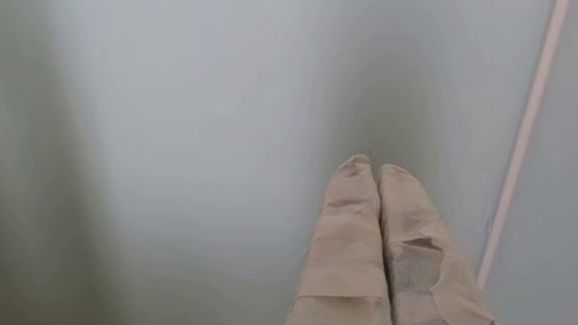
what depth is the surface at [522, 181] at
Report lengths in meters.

0.598 m

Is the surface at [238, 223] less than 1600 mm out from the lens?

yes

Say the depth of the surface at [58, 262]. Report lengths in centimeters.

72.8 cm

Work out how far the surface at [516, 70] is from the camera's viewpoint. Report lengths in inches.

21.3 in

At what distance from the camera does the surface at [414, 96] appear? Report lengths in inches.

22.2 in

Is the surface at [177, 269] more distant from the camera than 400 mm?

yes

